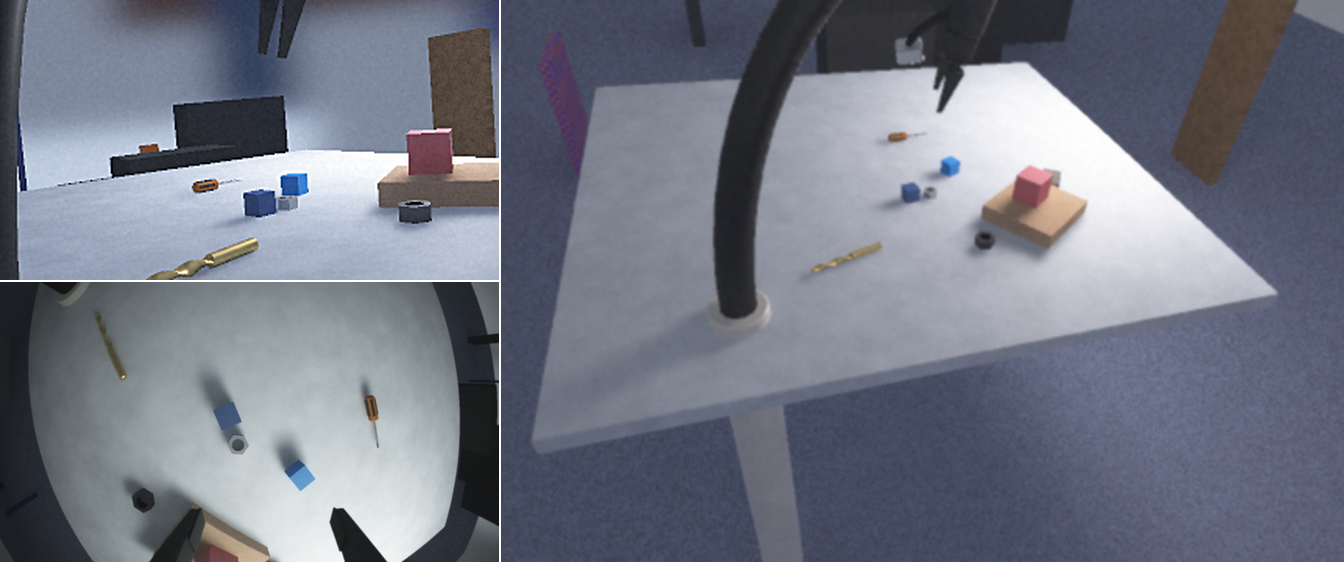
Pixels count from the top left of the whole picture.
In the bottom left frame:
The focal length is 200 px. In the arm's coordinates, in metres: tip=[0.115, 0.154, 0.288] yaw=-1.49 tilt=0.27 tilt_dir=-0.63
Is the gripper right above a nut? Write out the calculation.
Nut: at (240, 449)
Spot straight below the gripper: (241, 441)
Error right in the image ≈ -0.004 m
Error up in the image ≈ -0.010 m
Image right, in the arm's axes = (cos(yaw), sin(yaw)) = (cos(-1.49), sin(-1.49)) = (0.081, -0.997)
Image up, in the arm's axes = (-sin(yaw), cos(yaw)) = (0.997, 0.081)
Move = error right × image right + error up × image up = -0.004 × (0.081, -0.997) + (-0.010) × (0.997, 0.081) = (-0.010, 0.003) m
Goal = tip + move = (0.115, 0.154) + (-0.010, 0.003) = (0.105, 0.157) m
Length of the move = √((-0.010)² + 0.003²) = 0.010 m
Lined up (within 0.02 m)? 0.010 < 0.02, so yes
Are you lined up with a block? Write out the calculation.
Block: at (227, 416)
Spot straight below the gripper: (241, 441)
Error right in the image ≈ -0.019 m
Error up in the image ≈ 0.039 m
Image right, in the arm's axes = (cos(yaw), sin(yaw)) = (cos(-1.49), sin(-1.49)) = (0.081, -0.997)
Image up, in the arm's axes = (-sin(yaw), cos(yaw)) = (0.997, 0.081)
Move = error right × image right + error up × image up = -0.019 × (0.081, -0.997) + 0.039 × (0.997, 0.081) = (0.037, 0.022) m
Goal = tip + move = (0.115, 0.154) + (0.037, 0.022) = (0.152, 0.176) m
Length of the move = √(0.037² + 0.022²) = 0.043 m
Lined up (within 0.02 m)? 0.043 ≥ 0.02, so no
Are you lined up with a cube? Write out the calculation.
Cube: at (300, 475)
Spot straight below the gripper: (241, 441)
Error right in the image ≈ 0.077 m
Error up in the image ≈ -0.045 m
Image right, in the arm's axes = (cos(yaw), sin(yaw)) = (cos(-1.49), sin(-1.49)) = (0.081, -0.997)
Image up, in the arm's axes = (-sin(yaw), cos(yaw)) = (0.997, 0.081)
Move = error right × image right + error up × image up = 0.077 × (0.081, -0.997) + (-0.045) × (0.997, 0.081) = (-0.039, -0.080) m
Goal = tip + move = (0.115, 0.154) + (-0.039, -0.080) = (0.076, 0.074) m
Length of the move = √((-0.039)² + (-0.080)²) = 0.089 m
Lined up (within 0.02 m)? 0.089 ≥ 0.02, so no
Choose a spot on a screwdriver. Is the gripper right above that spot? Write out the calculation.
Screwdriver: at (372, 413)
Spot straight below the gripper: (241, 441)
Error right in the image ≈ 0.207 m
Error up in the image ≈ 0.042 m
Image right, in the arm's axes = (cos(yaw), sin(yaw)) = (cos(-1.49), sin(-1.49)) = (0.081, -0.997)
Image up, in the arm's axes = (-sin(yaw), cos(yaw)) = (0.997, 0.081)
Move = error right × image right + error up × image up = 0.207 × (0.081, -0.997) + 0.042 × (0.997, 0.081) = (0.059, -0.203) m
Goal = tip + move = (0.115, 0.154) + (0.059, -0.203) = (0.174, -0.049) m
Length of the move = √(0.059² + (-0.203)²) = 0.211 m
Lined up (within 0.02 m)? 0.211 ≥ 0.02, so no
